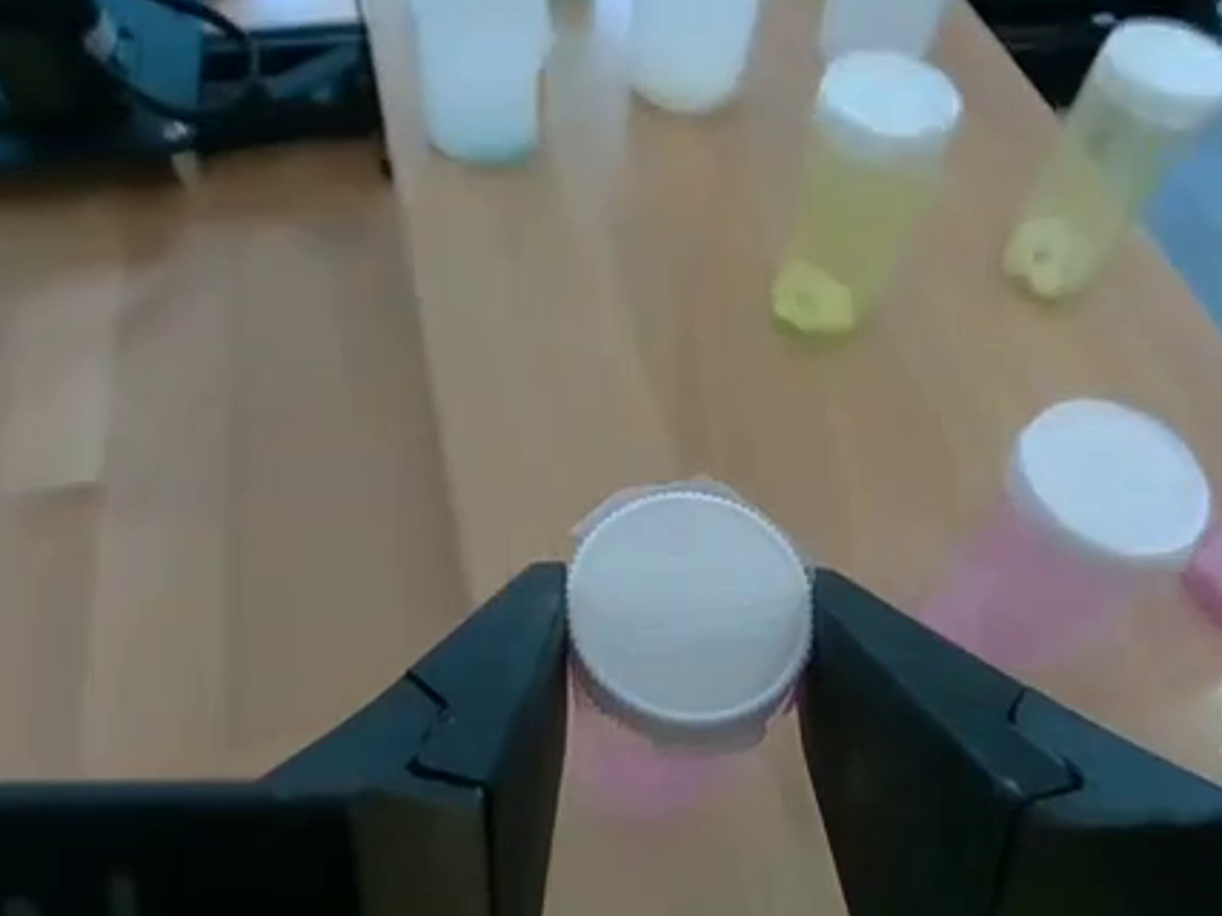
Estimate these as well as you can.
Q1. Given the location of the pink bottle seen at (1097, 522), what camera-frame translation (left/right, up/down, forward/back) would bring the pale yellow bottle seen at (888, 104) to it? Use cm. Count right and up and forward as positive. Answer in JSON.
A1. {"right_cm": 1.3, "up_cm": -7.6, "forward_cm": -4.9}

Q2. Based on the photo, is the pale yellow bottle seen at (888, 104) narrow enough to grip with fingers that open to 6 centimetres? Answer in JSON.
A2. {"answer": true}

